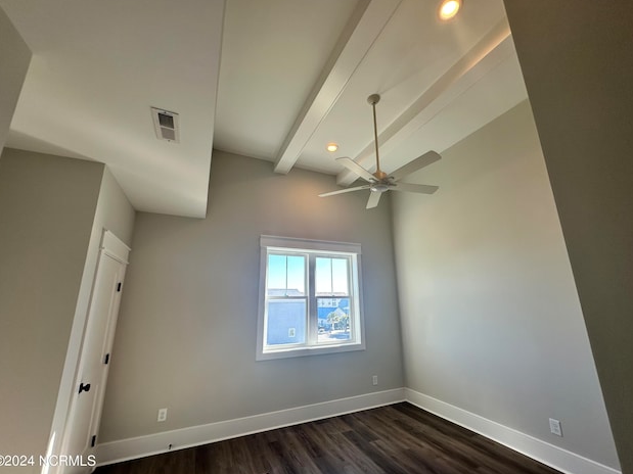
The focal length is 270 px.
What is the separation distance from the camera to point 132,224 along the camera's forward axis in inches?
120

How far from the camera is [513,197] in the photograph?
2.86 meters

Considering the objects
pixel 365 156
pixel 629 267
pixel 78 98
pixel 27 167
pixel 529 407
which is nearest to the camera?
pixel 629 267

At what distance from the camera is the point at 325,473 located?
239 cm

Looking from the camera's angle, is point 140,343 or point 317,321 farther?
point 317,321

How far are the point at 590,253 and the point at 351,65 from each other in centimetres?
207

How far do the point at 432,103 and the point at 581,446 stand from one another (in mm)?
3279

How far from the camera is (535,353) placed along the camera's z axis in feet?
8.45

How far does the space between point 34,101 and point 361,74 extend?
2268 millimetres

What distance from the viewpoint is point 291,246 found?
3.79m

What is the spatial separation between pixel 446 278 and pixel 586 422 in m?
1.76

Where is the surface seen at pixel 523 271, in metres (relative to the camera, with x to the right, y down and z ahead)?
(2.11, 0.35, 2.73)

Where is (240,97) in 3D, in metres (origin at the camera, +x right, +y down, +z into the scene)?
(-0.76, -1.40, 2.73)

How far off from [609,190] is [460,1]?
1.98 meters

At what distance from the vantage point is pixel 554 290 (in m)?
2.47

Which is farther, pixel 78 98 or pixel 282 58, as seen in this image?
pixel 282 58

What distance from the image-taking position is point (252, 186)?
148 inches

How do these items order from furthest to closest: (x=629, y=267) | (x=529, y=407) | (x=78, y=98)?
(x=529, y=407) > (x=78, y=98) > (x=629, y=267)

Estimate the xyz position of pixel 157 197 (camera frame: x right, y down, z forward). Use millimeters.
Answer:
(-1614, -400, 2774)

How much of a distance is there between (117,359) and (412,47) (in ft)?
13.1

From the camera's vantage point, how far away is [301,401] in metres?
3.40

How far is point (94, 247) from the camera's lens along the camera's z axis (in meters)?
2.05
